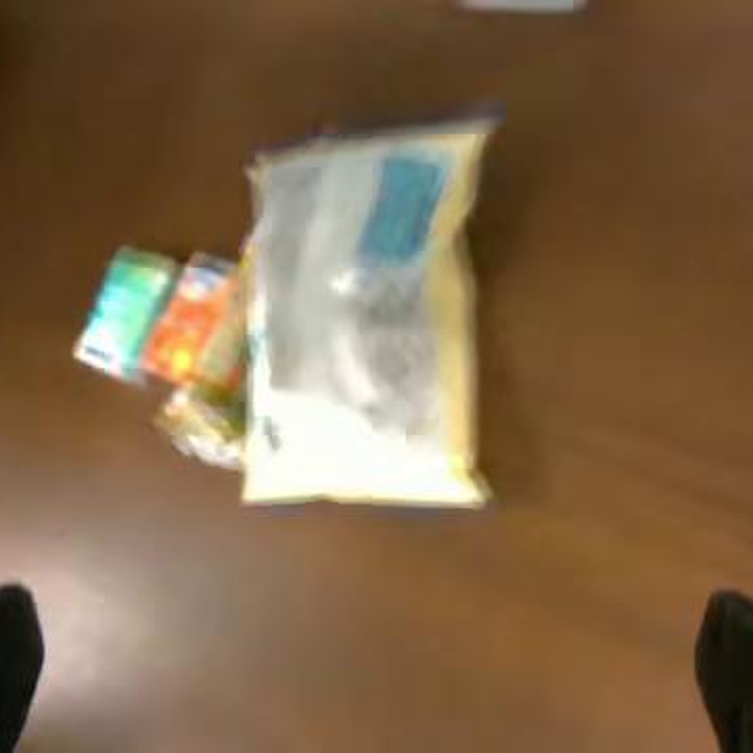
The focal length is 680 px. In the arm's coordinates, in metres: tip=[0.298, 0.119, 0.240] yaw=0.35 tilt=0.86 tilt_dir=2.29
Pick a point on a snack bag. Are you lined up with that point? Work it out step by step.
Snack bag: at (360, 314)
Spot straight below the gripper: (574, 627)
Gap right in the image: about -0.086 m
Gap up in the image: about 0.150 m
Image right, in the arm's axes = (cos(yaw), sin(yaw)) = (cos(0.35), sin(0.35)) = (0.939, 0.343)
Image up, in the arm's axes = (-sin(yaw), cos(yaw)) = (-0.343, 0.939)
Move = gap right * image right + gap up * image up = -0.086 * (0.939, 0.343) + 0.150 * (-0.343, 0.939) = (-0.132, 0.111) m
Target = tip + move = (0.298, 0.119) + (-0.132, 0.111) = (0.166, 0.230) m
Length of the move = sqrt((-0.132)^2 + 0.111^2) = 0.172 m
Lined up (within 0.02 m)? 0.172 >= 0.02, so no
